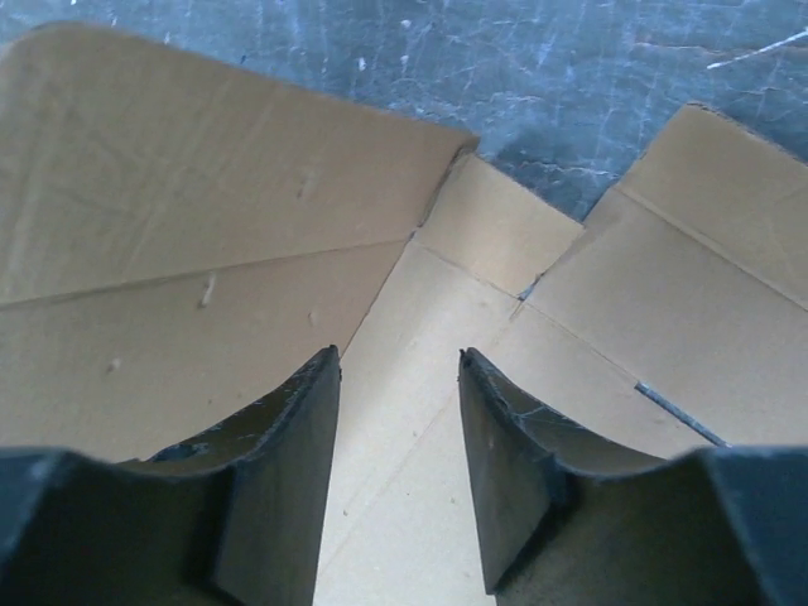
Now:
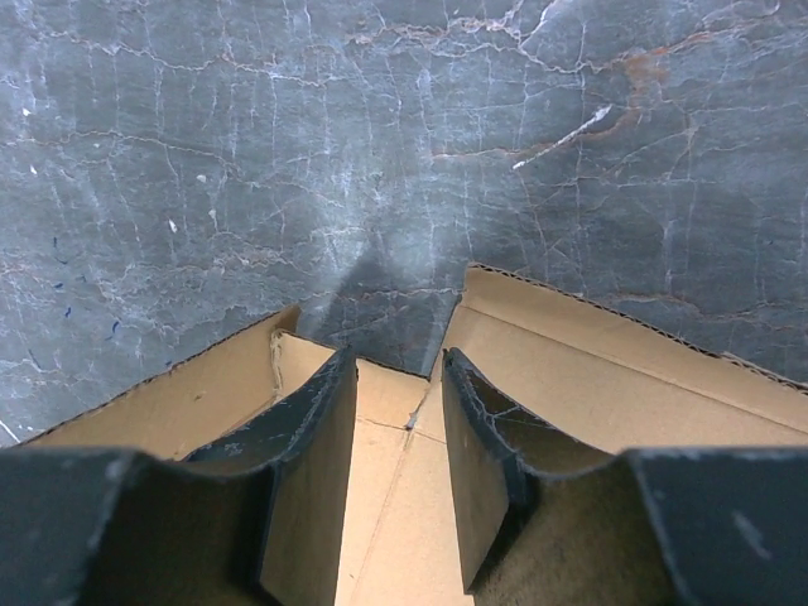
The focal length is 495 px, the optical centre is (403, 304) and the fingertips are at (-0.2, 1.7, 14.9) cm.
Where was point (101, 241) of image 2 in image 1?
[287, 66]
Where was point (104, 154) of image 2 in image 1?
out of view
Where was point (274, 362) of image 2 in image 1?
[441, 188]
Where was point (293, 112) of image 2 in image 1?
out of view
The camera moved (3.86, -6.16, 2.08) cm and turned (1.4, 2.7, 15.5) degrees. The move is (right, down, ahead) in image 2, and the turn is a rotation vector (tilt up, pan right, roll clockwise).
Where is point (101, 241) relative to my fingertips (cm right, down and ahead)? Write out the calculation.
Match in image 1: (287, 66)
Lens distortion: small
Without the rotation = (287, 66) rotated by (-1.4, -2.7, -15.5) degrees = (205, 120)
Disparity in y = 120 − 241 = -121 px
Pixels from centre = 120 − 304 = -184 px
Depth = (focal length × move down − pixels from centre × move ahead) / disparity = (495 × (-6.16) − (-184) × 2.08) / (-121) = (-3049.2 − (-382.72)) / (-121) = -2666.48 / (-121) = 22.0 cm
Right of the camera ≈ -13.6 cm
Down from the camera ≈ -2.8 cm
From the fingertips = (right, down, depth) − fingertips = (-13.6, -2.8, 22.0) − (-0.2, 1.7, 14.9) = (-13.4, -4.5, 7.1) cm
Between the fingers? no
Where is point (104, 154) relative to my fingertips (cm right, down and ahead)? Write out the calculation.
Match in image 1: out of view, so can't triangulate
Depth ≈ 20.3 cm
Right of the camera ≈ -12.5 cm
Down from the camera ≈ -6.2 cm
From the fingertips = (right, down, depth) − fingertips = (-12.5, -6.2, 20.3) − (-0.2, 1.7, 14.9) = (-12.3, -7.9, 5.4) cm
Between the fingers? no
